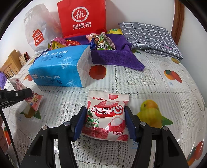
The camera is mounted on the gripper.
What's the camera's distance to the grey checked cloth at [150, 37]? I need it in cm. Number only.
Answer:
28.6
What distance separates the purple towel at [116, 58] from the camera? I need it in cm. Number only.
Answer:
18.6
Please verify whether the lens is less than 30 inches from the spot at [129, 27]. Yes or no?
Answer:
Yes.
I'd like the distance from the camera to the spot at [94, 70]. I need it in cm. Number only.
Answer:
18.7
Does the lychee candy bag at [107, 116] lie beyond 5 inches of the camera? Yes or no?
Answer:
No.
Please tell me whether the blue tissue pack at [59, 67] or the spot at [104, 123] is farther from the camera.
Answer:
blue tissue pack at [59, 67]
